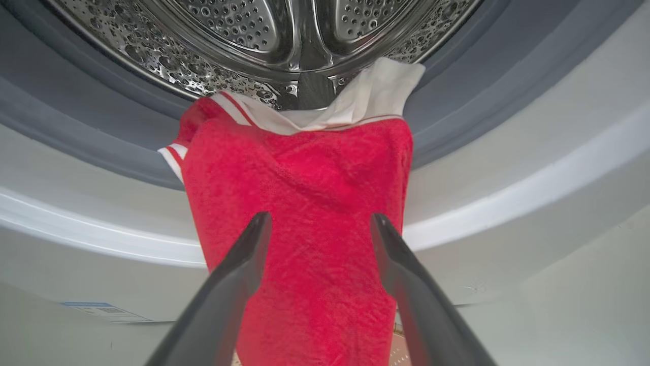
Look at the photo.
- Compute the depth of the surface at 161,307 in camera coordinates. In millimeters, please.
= 282
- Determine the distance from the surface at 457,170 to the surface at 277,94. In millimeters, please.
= 338
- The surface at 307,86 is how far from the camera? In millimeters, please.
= 411
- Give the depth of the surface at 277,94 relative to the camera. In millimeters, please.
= 412
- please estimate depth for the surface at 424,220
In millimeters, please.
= 202
